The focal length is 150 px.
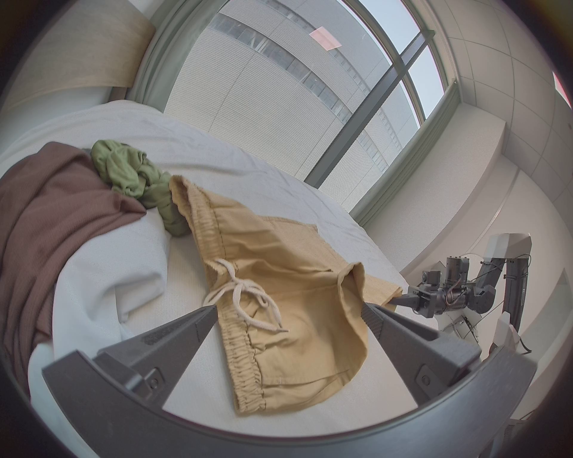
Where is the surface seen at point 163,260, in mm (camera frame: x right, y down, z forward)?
(-141, 35, 147)

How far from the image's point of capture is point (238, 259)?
0.19m

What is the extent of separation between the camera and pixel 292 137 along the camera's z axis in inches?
45.84

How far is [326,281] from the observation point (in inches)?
10.25

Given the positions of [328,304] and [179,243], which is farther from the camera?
[328,304]

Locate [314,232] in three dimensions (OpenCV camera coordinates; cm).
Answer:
(9.7, 0.9, 52.3)

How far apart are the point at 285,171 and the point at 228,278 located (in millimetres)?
1294

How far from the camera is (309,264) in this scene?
255 mm

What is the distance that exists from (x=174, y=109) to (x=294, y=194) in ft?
3.15

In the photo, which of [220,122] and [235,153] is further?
[220,122]

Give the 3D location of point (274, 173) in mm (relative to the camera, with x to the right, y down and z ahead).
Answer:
(-70, -325, 876)

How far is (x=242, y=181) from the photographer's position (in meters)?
0.49

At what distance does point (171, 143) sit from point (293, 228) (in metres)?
0.49

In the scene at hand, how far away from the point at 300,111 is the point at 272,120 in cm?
23.9

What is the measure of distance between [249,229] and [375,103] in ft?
5.38

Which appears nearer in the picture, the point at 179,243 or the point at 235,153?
the point at 179,243

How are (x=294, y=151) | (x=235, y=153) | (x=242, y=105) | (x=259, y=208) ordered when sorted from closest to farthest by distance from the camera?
(x=259, y=208)
(x=235, y=153)
(x=242, y=105)
(x=294, y=151)

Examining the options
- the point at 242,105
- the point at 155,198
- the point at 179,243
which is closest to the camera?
the point at 155,198

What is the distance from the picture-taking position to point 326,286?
0.860ft

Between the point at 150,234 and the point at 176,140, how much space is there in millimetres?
487

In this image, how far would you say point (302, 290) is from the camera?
0.25m

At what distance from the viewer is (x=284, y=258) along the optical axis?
22.3 centimetres

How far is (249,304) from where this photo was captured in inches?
7.12
